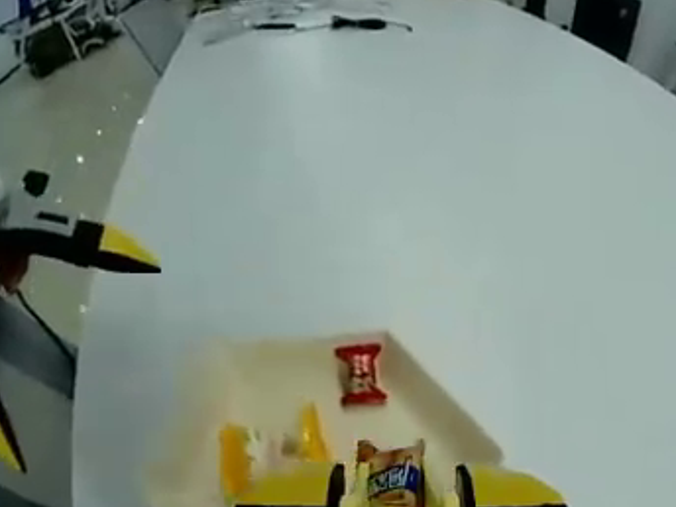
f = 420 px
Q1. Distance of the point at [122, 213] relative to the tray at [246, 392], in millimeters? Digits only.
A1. 304

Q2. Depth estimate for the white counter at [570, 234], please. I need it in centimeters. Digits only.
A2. 38.5

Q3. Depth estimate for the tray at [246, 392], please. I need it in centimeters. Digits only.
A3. 27.9

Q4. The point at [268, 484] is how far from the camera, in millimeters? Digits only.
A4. 89

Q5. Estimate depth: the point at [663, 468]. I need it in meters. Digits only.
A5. 0.203

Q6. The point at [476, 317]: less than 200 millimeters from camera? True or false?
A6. False

